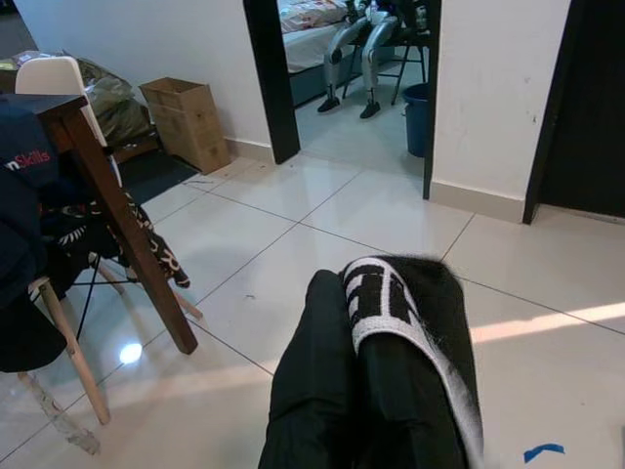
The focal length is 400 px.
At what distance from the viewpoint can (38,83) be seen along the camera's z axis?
903mm

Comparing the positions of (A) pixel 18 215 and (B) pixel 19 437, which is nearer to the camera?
(A) pixel 18 215

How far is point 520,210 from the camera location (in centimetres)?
129.8

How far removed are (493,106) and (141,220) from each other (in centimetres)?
102.7

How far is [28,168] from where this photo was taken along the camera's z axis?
59.4cm

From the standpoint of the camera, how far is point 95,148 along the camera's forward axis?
72.3cm

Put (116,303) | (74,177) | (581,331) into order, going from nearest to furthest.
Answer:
(74,177), (581,331), (116,303)

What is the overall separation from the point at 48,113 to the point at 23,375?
2.524ft

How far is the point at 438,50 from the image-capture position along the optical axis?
1.186 m

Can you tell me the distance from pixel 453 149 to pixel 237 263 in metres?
0.810

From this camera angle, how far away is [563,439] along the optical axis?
0.796 m

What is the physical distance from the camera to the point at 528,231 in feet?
4.252

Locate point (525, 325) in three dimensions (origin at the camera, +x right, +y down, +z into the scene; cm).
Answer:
(52.5, 22.7, 100.9)

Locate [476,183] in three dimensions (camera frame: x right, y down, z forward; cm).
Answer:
(52.9, -17.8, 134.0)

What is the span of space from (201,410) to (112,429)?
0.207 meters

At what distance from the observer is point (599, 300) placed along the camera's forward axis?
105.2 cm

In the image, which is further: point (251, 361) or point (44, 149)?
point (251, 361)

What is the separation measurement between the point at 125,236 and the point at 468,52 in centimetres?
103.7

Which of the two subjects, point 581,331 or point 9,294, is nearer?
point 9,294

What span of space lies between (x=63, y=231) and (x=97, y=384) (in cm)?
45.9

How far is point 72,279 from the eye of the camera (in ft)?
2.490

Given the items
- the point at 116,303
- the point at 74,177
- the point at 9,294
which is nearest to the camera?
the point at 9,294

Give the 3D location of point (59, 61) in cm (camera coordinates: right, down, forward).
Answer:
(-57.3, -38.6, 86.8)
